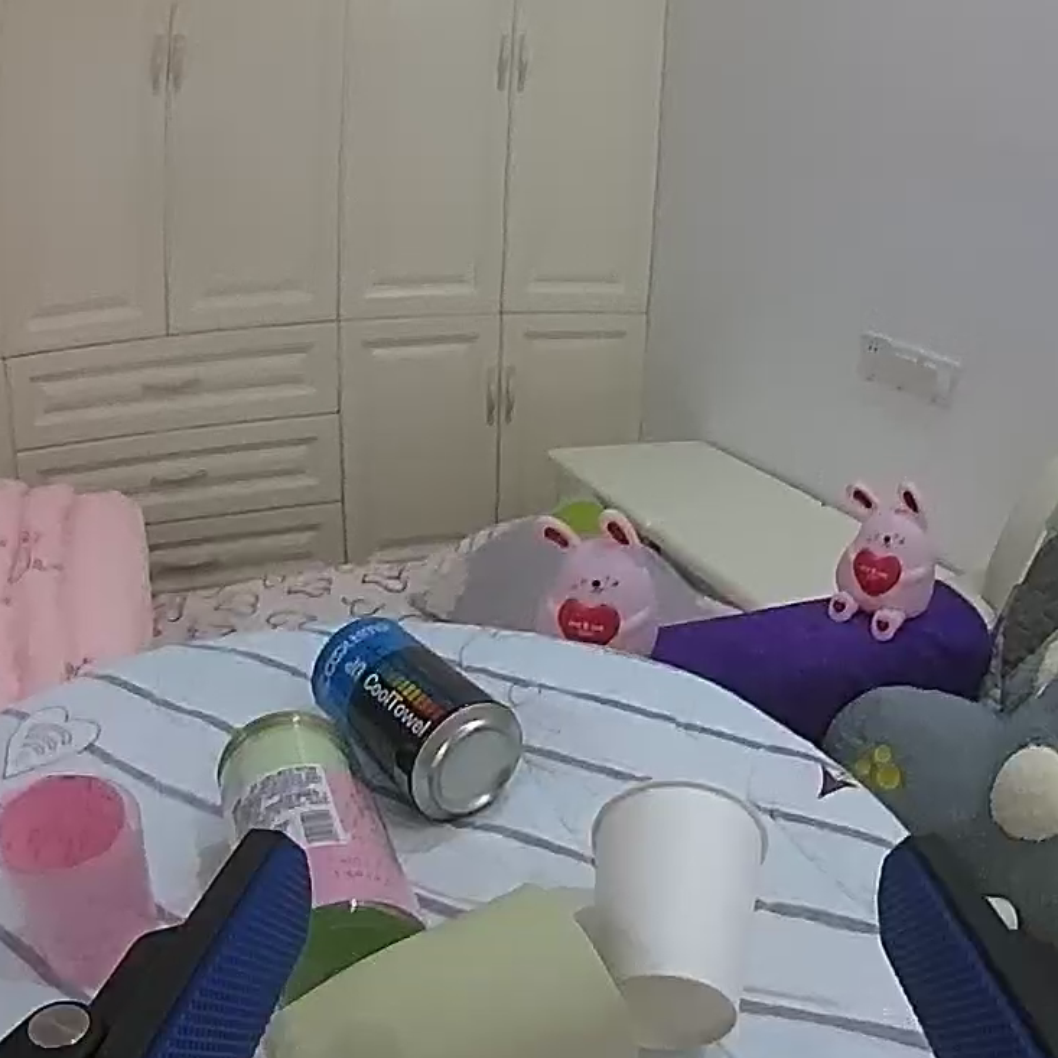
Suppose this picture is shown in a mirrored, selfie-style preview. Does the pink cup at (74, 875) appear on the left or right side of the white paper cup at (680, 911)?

right

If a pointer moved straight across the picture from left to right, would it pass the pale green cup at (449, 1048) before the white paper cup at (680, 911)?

yes

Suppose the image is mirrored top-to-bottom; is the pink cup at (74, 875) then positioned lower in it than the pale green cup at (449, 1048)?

yes

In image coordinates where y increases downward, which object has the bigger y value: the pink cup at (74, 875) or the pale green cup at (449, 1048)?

the pale green cup

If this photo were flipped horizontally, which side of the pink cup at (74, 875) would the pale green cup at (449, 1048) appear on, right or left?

left

